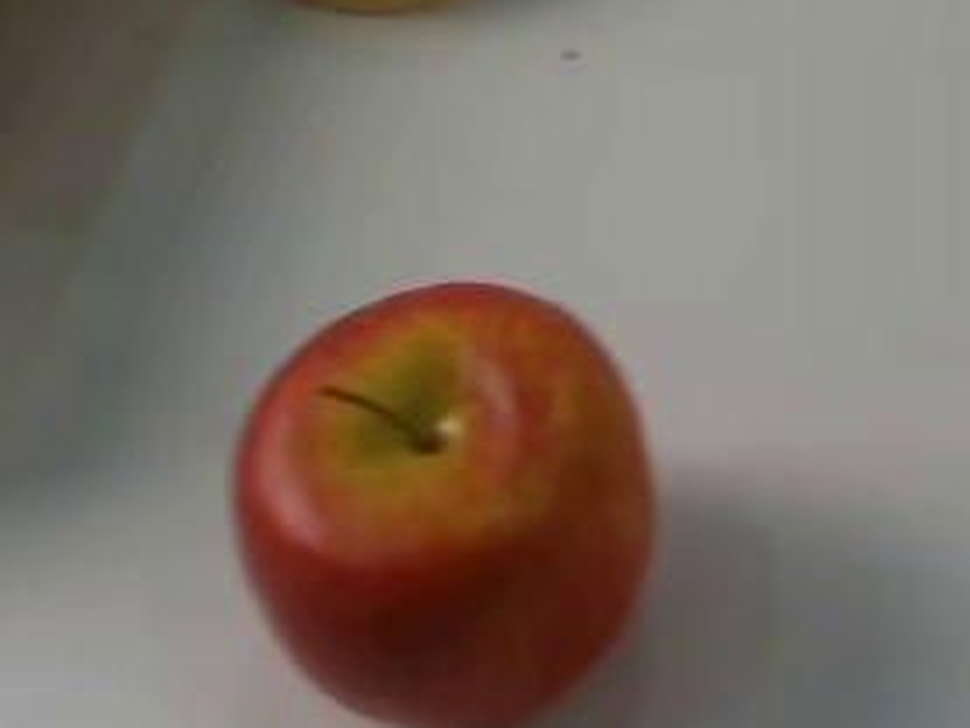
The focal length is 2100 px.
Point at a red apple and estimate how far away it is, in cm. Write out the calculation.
Position in the image: (446, 474)
Endpoints: (354, 313), (548, 702)
Apparent size = √((548 − 354)² + (702 − 313)²) = 435 px
Physical size ≈ 8.0 cm
Depth = focal length × physical size / apparent size = 2100 × 8.0 / 435 = 38.6 cm
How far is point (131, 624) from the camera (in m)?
0.431
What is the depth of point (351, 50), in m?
0.547
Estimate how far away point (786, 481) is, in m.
0.449
